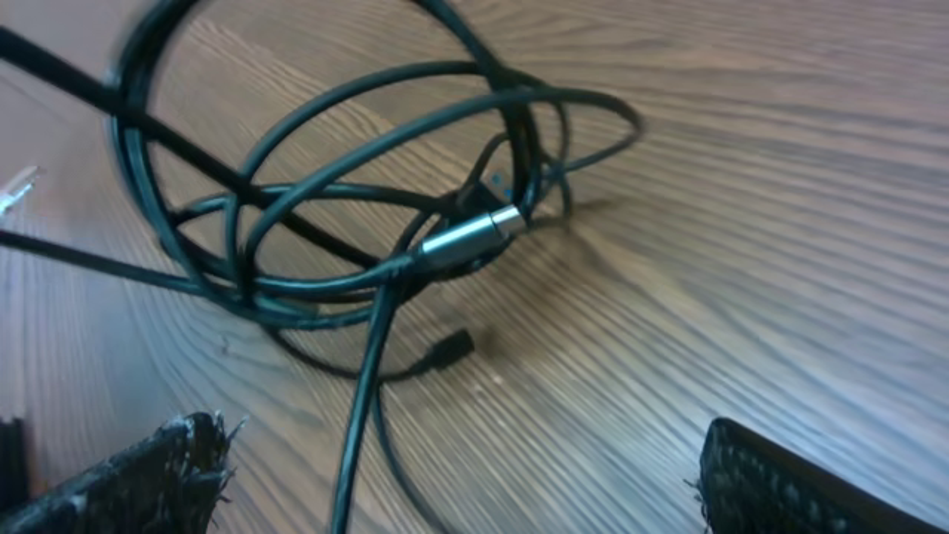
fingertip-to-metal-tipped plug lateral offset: Left by 0.7 centimetres.
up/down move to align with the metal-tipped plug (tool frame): Up by 0.6 centimetres.
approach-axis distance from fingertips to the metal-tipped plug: 8.4 centimetres.
